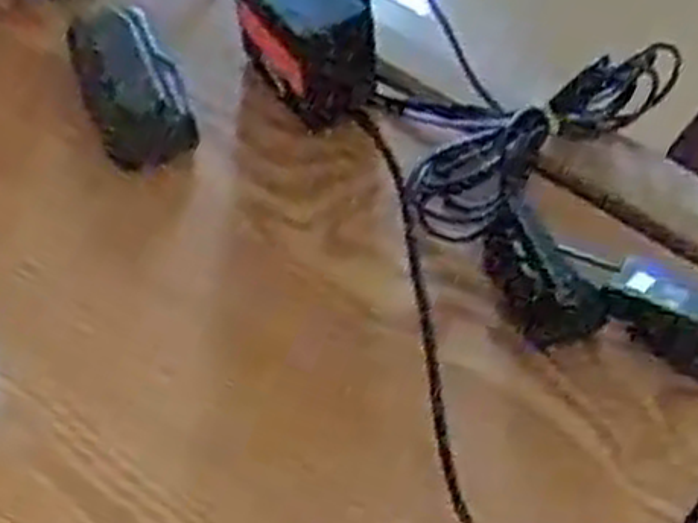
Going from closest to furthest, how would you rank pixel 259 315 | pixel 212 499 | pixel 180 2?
pixel 212 499 < pixel 259 315 < pixel 180 2

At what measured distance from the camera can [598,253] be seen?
0.610 meters

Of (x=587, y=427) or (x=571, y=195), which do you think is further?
(x=571, y=195)

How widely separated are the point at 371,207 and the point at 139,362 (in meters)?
0.144

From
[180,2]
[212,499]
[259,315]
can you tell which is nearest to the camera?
[212,499]

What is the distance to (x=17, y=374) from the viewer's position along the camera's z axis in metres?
0.603

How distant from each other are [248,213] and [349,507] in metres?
0.181

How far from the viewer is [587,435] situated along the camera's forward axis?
0.576 meters

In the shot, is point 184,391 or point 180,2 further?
point 180,2

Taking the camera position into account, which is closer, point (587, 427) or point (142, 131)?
point (587, 427)

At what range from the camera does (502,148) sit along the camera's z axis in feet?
2.139

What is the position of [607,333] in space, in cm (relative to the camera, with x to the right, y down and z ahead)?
(12.6, 3.5, 58.6)

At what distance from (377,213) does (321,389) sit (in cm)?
10.1

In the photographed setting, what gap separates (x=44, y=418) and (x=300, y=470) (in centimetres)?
12.7

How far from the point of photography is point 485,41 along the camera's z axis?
905 mm

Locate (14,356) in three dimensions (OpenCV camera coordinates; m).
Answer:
(-0.163, 0.047, 0.607)

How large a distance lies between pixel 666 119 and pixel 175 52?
0.293 meters

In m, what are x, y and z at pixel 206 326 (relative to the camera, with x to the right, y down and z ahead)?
(-0.073, 0.033, 0.626)

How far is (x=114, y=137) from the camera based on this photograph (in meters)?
0.680

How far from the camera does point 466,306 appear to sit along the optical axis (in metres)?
0.607

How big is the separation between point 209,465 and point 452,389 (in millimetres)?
120

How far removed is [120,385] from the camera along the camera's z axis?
0.604 meters

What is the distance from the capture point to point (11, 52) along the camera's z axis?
0.716m
